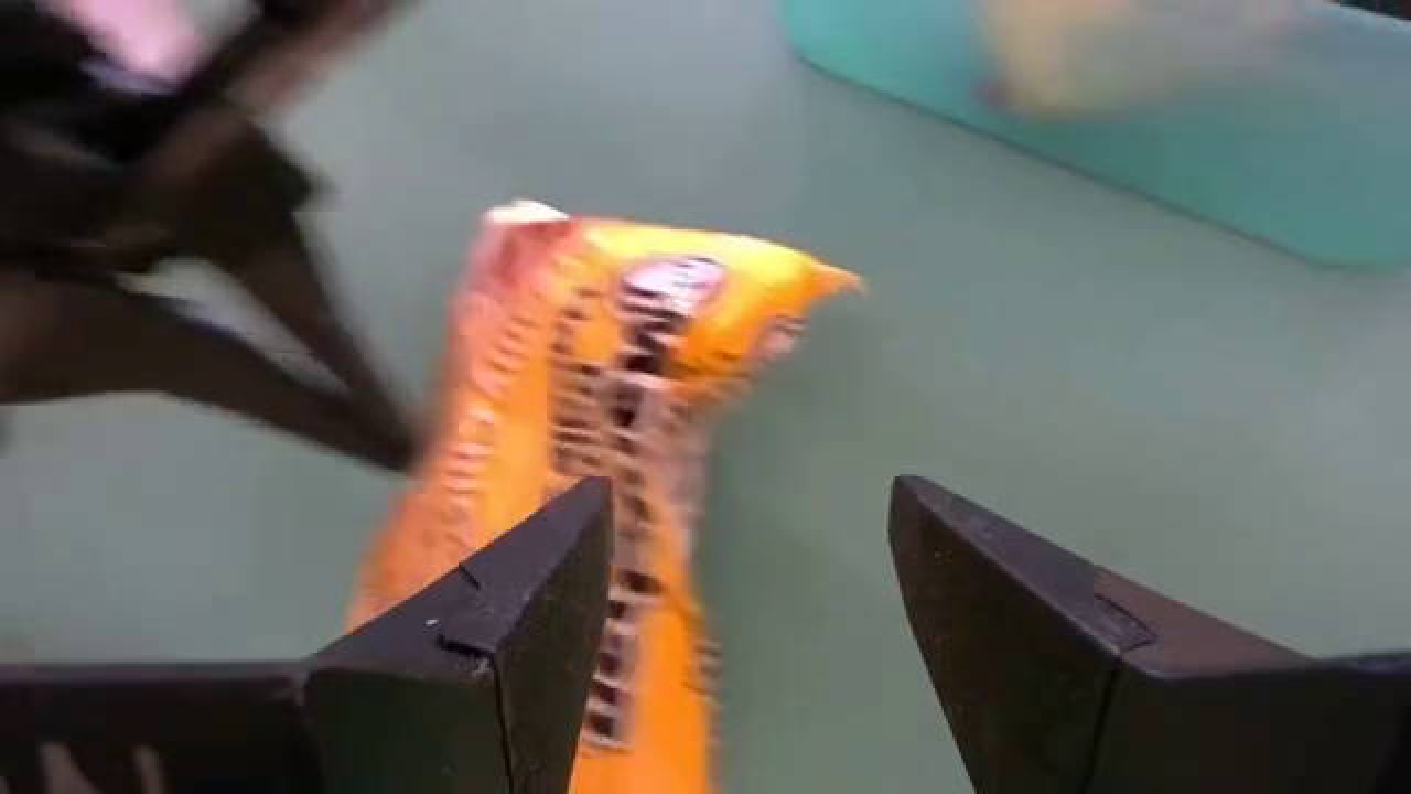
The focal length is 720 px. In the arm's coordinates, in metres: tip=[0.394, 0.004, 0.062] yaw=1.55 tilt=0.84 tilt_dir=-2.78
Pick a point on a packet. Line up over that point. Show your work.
Packet: at (591, 420)
Spot straight below the gripper: (854, 579)
Offset right in the picture: about -0.035 m
Offset up in the picture: about 0.023 m
Picture right, in the arm's axes = (cos(yaw), sin(yaw)) = (cos(1.55), sin(1.55)) = (0.021, 1.000)
Picture up, in the arm's axes = (-sin(yaw), cos(yaw)) = (-1.000, 0.021)
Move = offset right * picture right + offset up * picture up = -0.035 * (0.021, 1.000) + 0.023 * (-1.000, 0.021) = (-0.024, -0.035) m
New position = tip + move = (0.394, 0.004) + (-0.024, -0.035) = (0.370, -0.031) m
Length of the move = sqrt((-0.024)^2 + (-0.035)^2) = 0.042 m
Already lined up (within 0.02 m)? 0.042 >= 0.02, so no
